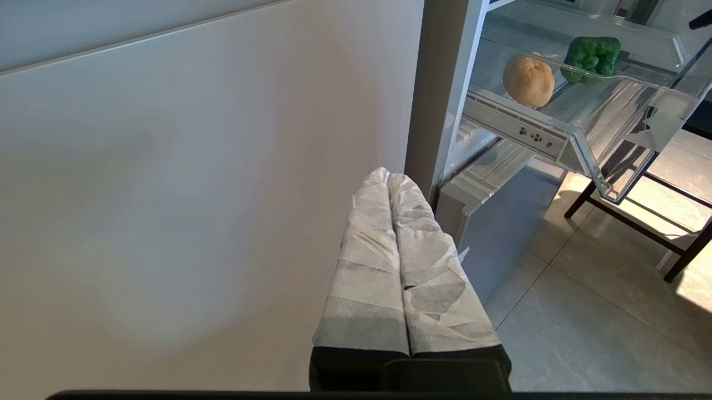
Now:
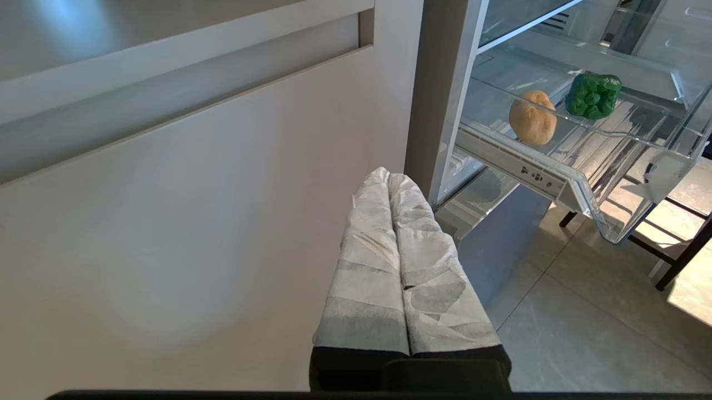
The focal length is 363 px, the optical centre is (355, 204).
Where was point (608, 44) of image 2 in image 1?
[623, 17]
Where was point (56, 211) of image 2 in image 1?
out of view
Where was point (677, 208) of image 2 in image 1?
[685, 198]
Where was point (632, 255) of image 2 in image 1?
[640, 247]
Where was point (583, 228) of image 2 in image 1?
[588, 219]
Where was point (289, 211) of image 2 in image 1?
[283, 171]
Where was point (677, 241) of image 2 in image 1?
[686, 232]
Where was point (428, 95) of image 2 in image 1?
[435, 53]
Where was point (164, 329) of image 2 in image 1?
[142, 298]
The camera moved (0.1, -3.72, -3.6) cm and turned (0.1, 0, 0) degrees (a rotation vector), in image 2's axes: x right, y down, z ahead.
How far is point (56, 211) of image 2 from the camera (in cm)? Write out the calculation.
In image 1: out of view, so can't triangulate
Estimated depth ≈ 21.6 cm
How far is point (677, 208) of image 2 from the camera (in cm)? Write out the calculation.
In image 1: (685, 198)
Lens distortion: small
With the camera's turn undone = (685, 198) rotated by (-0.1, 0, 0) degrees = (685, 199)
Parallax in y = 199 − 208 = -9 px, too small to triangulate
Estimated depth ≈ 156.7 cm
